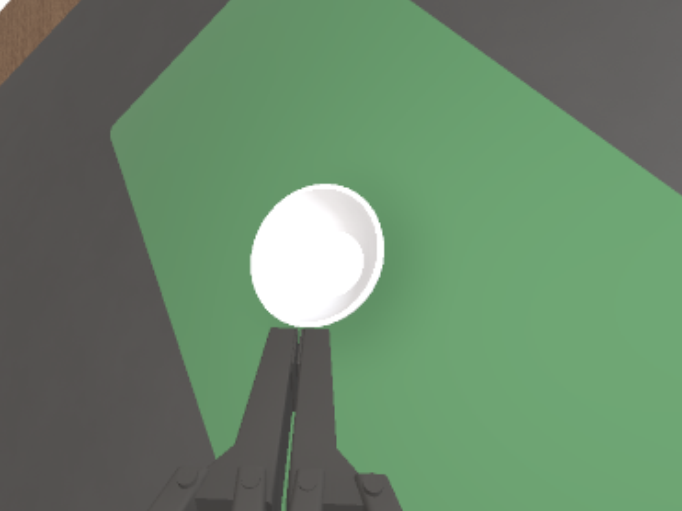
1. Now find how far point (146,326) is from the bowl seen at (317,256). Use cm.
17.1 cm
2. Now find how far point (423,67) is from point (57,423). Use cm.
42.8 cm
3. Now find how far point (162,333) is from point (425,193). Use cm.
23.2 cm
4. Now find how far point (366,4) is from point (622,394). Use cm.
30.4 cm
